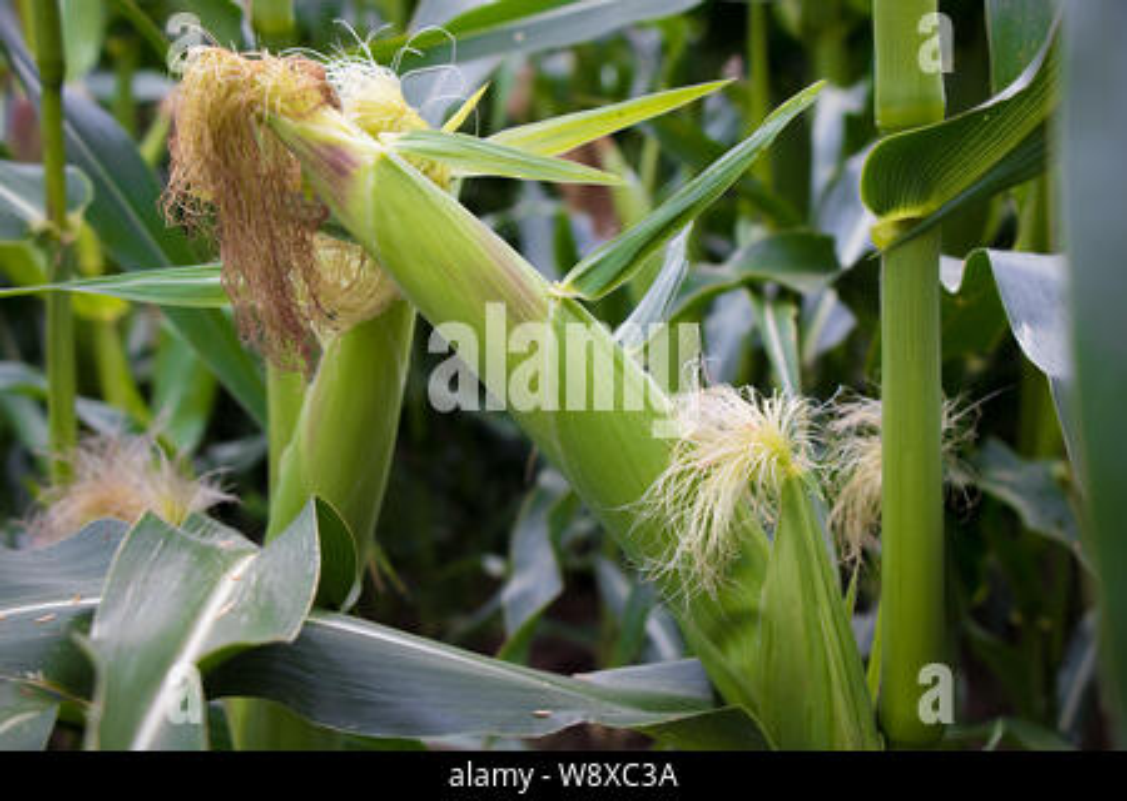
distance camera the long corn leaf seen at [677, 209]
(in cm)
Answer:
about 50.0 centimetres
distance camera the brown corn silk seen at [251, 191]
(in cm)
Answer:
about 53.6 centimetres
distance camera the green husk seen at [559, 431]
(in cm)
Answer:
about 51.3 centimetres
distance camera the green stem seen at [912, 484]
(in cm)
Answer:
about 51.2 centimetres
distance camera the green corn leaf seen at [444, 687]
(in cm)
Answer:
about 52.9 centimetres
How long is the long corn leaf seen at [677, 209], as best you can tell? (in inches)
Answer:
about 4.1 inches
